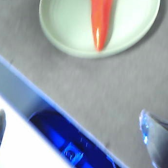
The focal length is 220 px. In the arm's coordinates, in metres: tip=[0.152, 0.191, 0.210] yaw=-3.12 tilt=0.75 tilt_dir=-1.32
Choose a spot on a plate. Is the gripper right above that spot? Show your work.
Plate: pixel (60, 12)
Going straight down, the gripper lands at: (100, 139)
Gap right in the picture ≈ -0.065 m
Gap up in the picture ≈ 0.220 m
Picture right, in the arm's axes = (cos(yaw), sin(yaw)) = (cos(-3.12), sin(-3.12)) = (-1.000, -0.022)
Picture up, in the arm's axes = (-sin(yaw), cos(yaw)) = (0.022, -1.000)
Move = gap right × picture right + gap up × picture up = -0.065 × (-1.000, -0.022) + 0.220 × (0.022, -1.000) = (0.070, -0.219) m
Goal = tip + move = (0.152, 0.191) + (0.070, -0.219) = (0.222, -0.028) m
Length of the move = √(0.070² + (-0.219)²) = 0.230 m
Lined up (within 0.02 m)? 0.230 ≥ 0.02, so no
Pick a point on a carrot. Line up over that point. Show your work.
Carrot: pixel (102, 4)
Going straight down, the gripper lands at: (100, 139)
Gap right in the picture ≈ 0.011 m
Gap up in the picture ≈ 0.202 m
Picture right, in the arm's axes = (cos(yaw), sin(yaw)) = (cos(-3.12), sin(-3.12)) = (-1.000, -0.022)
Picture up, in the arm's axes = (-sin(yaw), cos(yaw)) = (0.022, -1.000)
Move = gap right × picture right + gap up × picture up = 0.011 × (-1.000, -0.022) + 0.202 × (0.022, -1.000) = (-0.007, -0.202) m
Goal = tip + move = (0.152, 0.191) + (-0.007, -0.202) = (0.145, -0.011) m
Length of the move = √((-0.007)² + (-0.202)²) = 0.202 m
Lined up before the move (within 0.02 m)? 0.202 ≥ 0.02, so no
